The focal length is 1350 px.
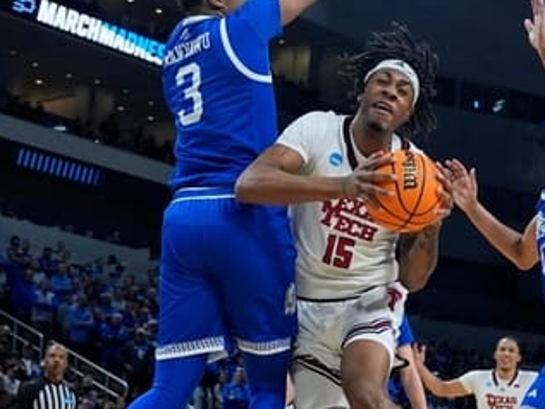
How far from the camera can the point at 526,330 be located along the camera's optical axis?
141 feet

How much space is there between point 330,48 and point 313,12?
9.76 feet

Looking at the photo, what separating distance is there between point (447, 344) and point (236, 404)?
17490mm

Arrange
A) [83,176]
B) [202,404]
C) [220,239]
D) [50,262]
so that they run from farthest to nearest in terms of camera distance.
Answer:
[83,176] > [50,262] > [202,404] > [220,239]

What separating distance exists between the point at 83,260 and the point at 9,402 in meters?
13.8

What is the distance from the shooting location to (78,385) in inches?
885

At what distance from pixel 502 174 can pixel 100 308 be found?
19.8 metres

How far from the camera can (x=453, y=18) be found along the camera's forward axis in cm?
4320

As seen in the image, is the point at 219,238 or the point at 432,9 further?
the point at 432,9

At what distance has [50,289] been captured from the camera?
1038 inches

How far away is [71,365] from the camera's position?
2446cm

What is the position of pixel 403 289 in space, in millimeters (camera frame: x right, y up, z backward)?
(677, -441, -6965)

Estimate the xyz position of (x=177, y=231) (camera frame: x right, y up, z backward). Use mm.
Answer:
(-418, -118, -5995)

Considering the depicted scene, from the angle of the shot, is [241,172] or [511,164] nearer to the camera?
[241,172]

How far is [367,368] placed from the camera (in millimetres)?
5941

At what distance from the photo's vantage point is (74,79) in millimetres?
39682

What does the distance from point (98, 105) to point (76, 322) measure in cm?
1651

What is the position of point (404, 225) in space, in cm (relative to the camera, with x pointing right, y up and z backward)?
(58, -9, -588)

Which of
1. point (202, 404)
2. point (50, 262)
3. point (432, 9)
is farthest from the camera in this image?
point (432, 9)

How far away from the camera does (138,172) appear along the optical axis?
3617 centimetres

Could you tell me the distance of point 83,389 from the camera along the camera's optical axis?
22.0 m

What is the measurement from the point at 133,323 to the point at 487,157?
765 inches
